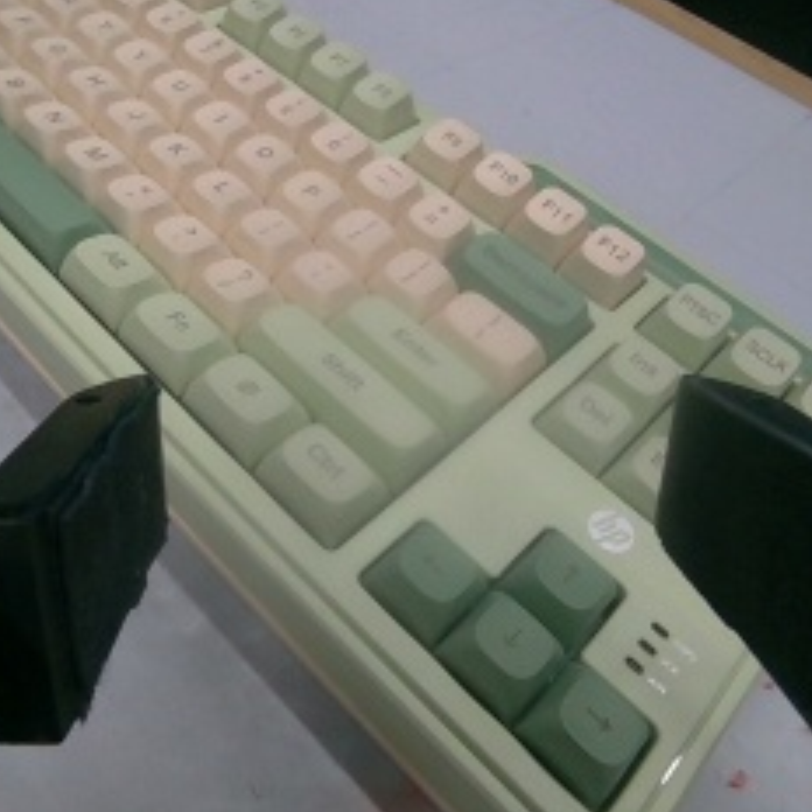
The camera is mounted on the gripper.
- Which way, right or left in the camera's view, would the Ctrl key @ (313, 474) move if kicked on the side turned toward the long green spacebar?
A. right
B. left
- A
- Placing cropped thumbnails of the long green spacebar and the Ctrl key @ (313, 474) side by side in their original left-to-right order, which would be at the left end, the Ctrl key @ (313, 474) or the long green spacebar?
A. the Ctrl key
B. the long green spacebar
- B
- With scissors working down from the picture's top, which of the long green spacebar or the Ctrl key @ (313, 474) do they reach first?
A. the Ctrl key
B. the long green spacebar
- B
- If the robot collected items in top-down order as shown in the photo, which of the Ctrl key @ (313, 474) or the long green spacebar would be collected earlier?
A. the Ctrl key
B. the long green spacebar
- B
